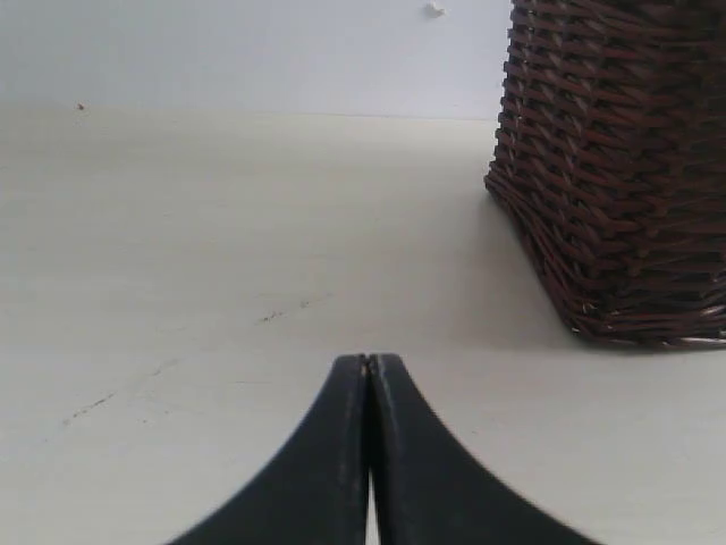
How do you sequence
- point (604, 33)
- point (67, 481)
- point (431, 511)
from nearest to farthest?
point (431, 511) < point (67, 481) < point (604, 33)

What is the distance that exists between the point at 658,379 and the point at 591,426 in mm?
67

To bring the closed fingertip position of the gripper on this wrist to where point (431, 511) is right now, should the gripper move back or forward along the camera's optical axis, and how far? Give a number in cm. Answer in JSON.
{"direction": "back", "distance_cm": 5.6}

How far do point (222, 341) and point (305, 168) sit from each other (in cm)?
24.3

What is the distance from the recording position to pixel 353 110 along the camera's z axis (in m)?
0.670

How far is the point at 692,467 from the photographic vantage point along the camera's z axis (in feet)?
1.000

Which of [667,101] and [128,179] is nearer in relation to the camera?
[667,101]

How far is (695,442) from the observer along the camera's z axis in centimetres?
31.8

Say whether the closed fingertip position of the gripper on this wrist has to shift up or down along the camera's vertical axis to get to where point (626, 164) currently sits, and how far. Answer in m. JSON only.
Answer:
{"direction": "up", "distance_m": 0.082}

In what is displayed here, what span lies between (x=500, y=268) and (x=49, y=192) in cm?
38.7

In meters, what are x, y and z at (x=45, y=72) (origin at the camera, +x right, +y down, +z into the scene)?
(-0.349, -0.194, 0.625)

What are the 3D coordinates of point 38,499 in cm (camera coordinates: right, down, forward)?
(-15.3, 11.9, 26.7)

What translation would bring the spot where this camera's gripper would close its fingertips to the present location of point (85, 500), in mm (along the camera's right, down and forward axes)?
(-133, 88, 149)

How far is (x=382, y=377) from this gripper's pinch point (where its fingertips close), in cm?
1.8

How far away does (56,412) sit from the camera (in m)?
0.307

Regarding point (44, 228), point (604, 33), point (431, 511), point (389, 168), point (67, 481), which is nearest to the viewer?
point (431, 511)

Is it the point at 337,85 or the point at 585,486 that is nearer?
the point at 585,486

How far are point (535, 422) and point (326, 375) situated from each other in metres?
0.124

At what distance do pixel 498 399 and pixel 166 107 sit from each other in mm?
510

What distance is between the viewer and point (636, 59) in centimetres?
31.4

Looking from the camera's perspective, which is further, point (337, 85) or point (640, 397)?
point (337, 85)

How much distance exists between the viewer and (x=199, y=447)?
294 mm

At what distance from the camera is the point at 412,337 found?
14.49 inches

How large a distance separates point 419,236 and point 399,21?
0.281 m

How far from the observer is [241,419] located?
0.310 m

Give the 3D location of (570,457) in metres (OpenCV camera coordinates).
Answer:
(0.113, 0.113, 0.304)

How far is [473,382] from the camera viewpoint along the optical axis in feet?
1.119
